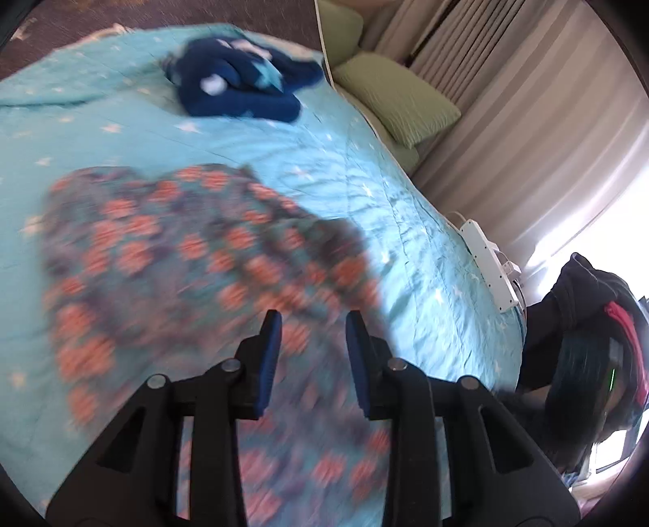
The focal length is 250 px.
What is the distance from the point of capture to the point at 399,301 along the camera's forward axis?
0.246 metres

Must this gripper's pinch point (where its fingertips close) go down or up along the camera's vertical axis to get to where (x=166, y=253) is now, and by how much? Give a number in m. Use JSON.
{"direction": "up", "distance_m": 0.037}

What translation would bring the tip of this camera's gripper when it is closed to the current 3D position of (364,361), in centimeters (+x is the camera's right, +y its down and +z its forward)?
(1.8, 0.0, -5.2)

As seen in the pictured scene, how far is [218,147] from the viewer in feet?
0.835

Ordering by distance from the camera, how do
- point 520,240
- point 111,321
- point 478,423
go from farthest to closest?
point 520,240
point 111,321
point 478,423

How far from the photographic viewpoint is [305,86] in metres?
0.309

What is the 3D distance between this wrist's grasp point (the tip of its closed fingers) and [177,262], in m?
0.098

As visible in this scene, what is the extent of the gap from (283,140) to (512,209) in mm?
973

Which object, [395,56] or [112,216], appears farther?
[395,56]

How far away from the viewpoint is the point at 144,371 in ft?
0.374

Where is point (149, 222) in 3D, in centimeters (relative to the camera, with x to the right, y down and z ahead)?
(-11.5, -2.5, 14.7)

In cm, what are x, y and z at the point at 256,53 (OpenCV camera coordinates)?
(-8.4, -29.9, 26.9)

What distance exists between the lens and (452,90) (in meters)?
0.763

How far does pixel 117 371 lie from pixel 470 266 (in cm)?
56.8

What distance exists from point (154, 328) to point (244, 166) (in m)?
0.170

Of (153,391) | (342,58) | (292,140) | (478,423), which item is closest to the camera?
(478,423)

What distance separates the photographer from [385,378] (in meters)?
0.071

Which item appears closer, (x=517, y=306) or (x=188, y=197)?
(x=188, y=197)

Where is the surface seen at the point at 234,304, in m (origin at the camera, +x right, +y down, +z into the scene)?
(-0.053, 0.032, 0.162)

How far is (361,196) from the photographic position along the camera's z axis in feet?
1.120

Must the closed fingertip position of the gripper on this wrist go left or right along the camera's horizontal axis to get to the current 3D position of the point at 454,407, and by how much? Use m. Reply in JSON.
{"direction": "right", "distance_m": 0.042}

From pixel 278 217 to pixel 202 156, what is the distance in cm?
12.0

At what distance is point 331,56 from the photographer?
841 mm

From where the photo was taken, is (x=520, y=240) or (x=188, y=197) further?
(x=520, y=240)

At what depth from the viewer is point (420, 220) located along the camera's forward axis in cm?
44.9

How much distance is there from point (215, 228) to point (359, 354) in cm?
14.5

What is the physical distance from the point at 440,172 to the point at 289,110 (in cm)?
92.5
